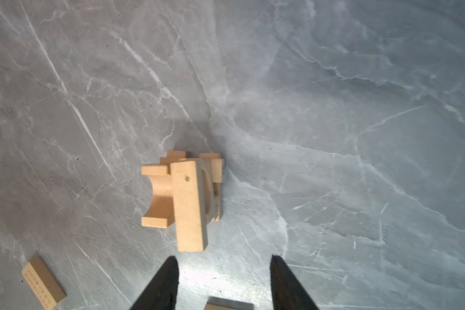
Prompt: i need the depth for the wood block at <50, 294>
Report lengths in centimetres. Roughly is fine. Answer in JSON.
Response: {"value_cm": 28}

